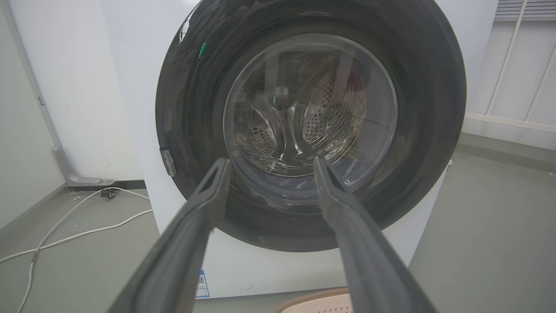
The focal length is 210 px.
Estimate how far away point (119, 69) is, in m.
0.31
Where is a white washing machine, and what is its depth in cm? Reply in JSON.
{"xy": [286, 81], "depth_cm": 36.8}
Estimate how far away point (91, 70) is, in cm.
81.3
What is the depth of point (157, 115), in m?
0.31
